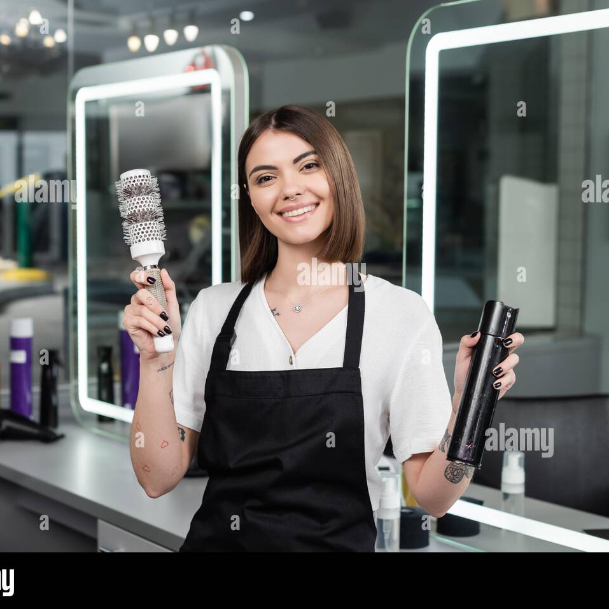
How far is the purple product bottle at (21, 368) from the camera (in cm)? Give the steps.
Edges: (21, 318), (20, 414)
True size ≈ 26.3 cm
Size in pixels = √((21 - 20)² + (414 - 318)²) = 96 px
Focal length ≈ 880 px
Distance from the camera = focal length · true size / size in pixels = 880 · 26.3 / 96 = 241.1 cm
